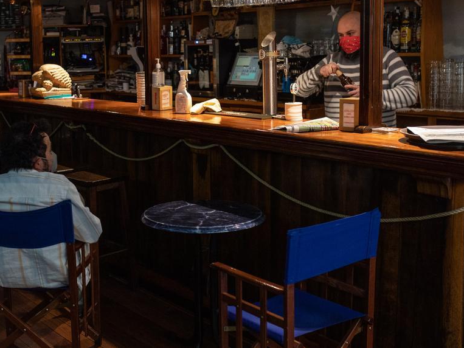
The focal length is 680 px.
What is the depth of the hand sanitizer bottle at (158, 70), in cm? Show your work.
Opposite edges: (158, 58), (158, 86)
Actual size ≈ 20.3 cm
Apparent size = 86 - 58 = 28 px
Distance = focal length · actual size / apparent size = 680 · 20.3 / 28 = 493.0 cm
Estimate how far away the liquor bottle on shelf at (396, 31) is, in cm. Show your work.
Opposite edges: (396, 8), (394, 48)
Actual size ≈ 36.3 cm
Apparent size = √((396 - 394)² + (48 - 8)²) = 40 px
Distance = focal length · actual size / apparent size = 680 · 36.3 / 40 = 617.1 cm
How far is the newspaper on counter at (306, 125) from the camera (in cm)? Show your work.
Opposite edges: (273, 128), (339, 123)
Actual size ≈ 33.8 cm
Apparent size = √((339 - 273)² + (128 - 123)²) = 66 px
Distance = focal length · actual size / apparent size = 680 · 33.8 / 66 = 348.2 cm
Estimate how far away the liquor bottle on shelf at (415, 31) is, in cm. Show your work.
Opposite edges: (416, 4), (414, 52)
Actual size ≈ 41.5 cm
Apparent size = √((416 - 414)² + (52 - 4)²) = 48 px
Distance = focal length · actual size / apparent size = 680 · 41.5 / 48 = 587.9 cm
